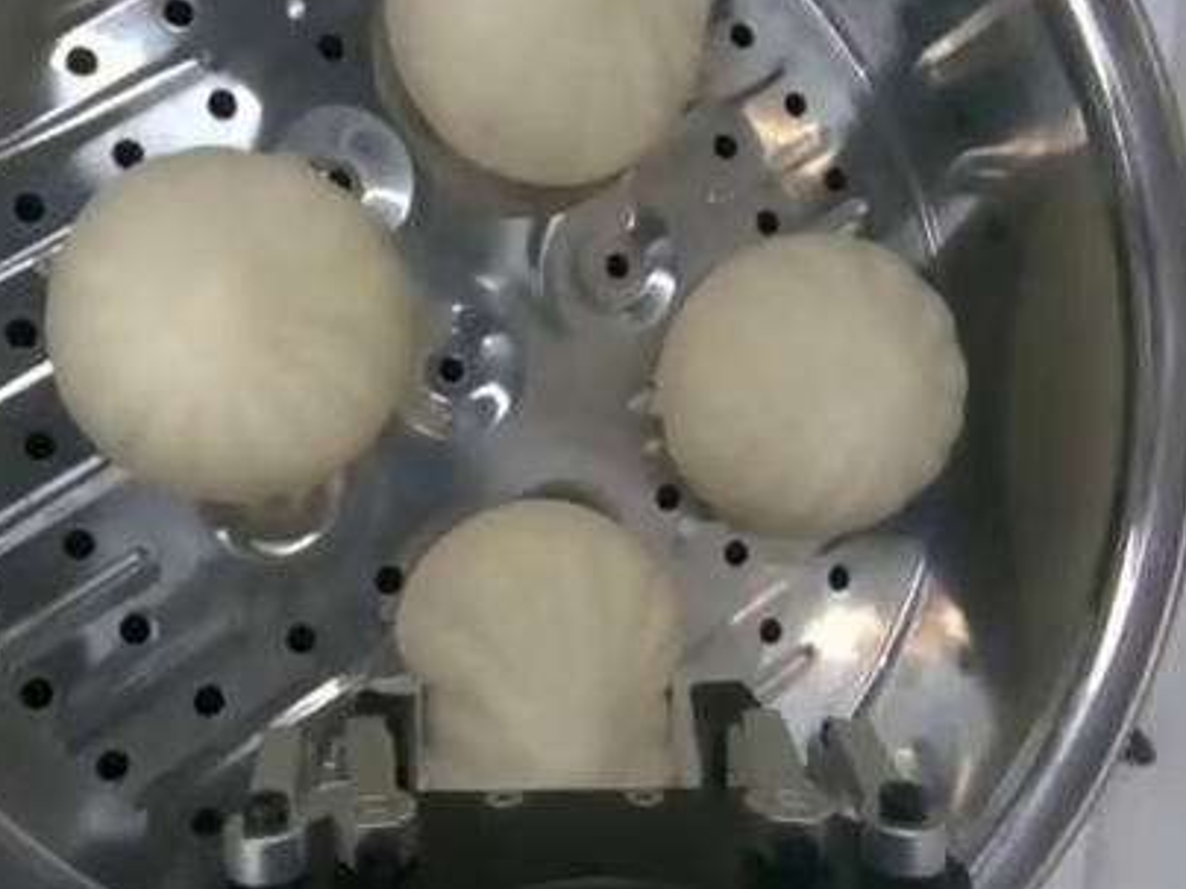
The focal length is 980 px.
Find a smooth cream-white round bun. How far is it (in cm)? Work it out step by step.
Position in the image: (227, 324)
Endpoints: (49, 306), (408, 346)
Apparent size = sqrt((408 - 49)^2 + (346 - 306)^2) = 361 px
Physical size ≈ 7.0 cm
Distance = focal length * physical size / apparent size = 980 * 7.0 / 361 = 19.0 cm
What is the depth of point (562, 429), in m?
0.241
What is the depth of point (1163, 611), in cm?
19.0
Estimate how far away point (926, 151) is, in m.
0.243
